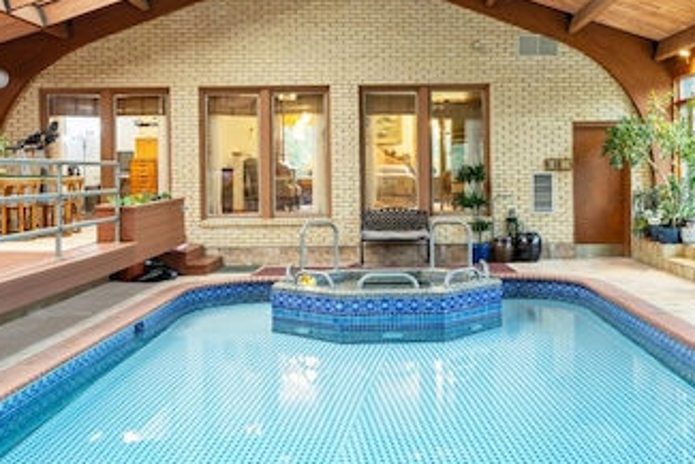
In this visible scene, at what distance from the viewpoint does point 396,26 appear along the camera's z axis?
11497 millimetres

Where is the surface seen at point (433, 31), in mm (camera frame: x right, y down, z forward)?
(1194, -2798, 11469)

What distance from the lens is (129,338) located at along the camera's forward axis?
7.16 metres

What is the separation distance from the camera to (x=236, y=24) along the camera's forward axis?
11.6 meters

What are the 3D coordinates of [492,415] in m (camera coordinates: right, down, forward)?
(0.86, 1.08, 4.99)

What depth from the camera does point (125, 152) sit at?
1223cm

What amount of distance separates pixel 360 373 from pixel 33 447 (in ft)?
7.66

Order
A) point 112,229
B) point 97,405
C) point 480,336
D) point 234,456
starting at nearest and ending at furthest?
point 234,456 < point 97,405 < point 480,336 < point 112,229

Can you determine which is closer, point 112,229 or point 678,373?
point 678,373

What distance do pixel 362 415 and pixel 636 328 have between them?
3.09 metres

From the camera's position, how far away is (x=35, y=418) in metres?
5.09

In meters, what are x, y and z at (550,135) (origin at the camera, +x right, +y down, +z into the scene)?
(2.83, -1.34, 11.47)

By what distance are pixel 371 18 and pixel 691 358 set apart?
285 inches

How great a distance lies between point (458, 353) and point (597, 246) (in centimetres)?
565

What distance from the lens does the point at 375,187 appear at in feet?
38.9

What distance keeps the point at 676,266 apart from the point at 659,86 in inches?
117

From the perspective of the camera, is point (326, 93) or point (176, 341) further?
point (326, 93)

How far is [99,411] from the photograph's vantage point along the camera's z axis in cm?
529

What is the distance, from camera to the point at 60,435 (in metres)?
4.84

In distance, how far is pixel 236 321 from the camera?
27.3 ft

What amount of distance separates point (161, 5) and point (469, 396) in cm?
821

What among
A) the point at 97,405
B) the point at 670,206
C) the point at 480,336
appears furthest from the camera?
the point at 670,206

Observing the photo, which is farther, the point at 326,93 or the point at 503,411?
the point at 326,93
